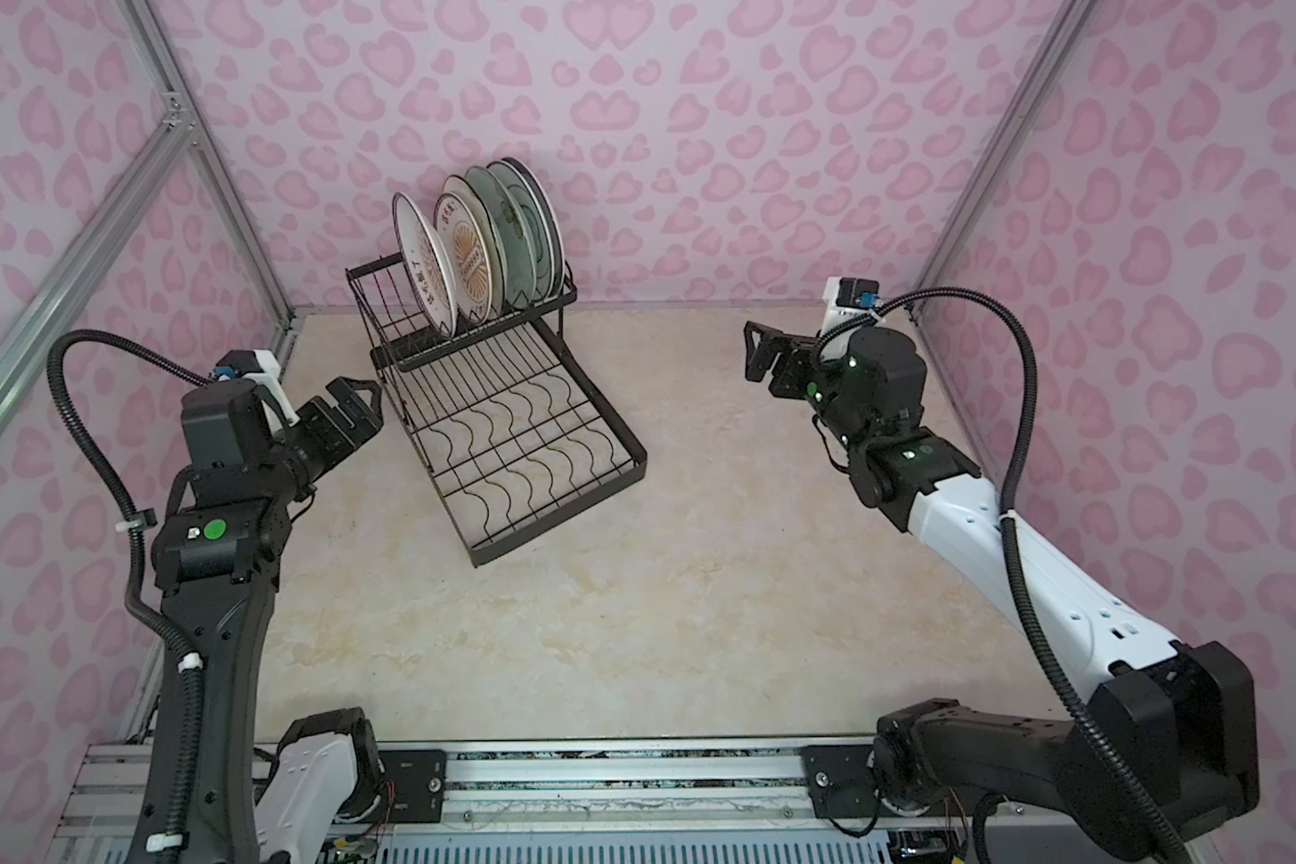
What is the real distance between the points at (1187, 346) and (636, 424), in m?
0.678
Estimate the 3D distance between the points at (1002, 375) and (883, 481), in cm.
62.9
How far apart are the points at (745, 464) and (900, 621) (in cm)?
28.7
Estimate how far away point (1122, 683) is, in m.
0.406
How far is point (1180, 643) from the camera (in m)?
0.429
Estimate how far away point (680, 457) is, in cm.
103.5
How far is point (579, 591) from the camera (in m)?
0.897
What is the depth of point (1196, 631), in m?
0.736
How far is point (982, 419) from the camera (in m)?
1.105
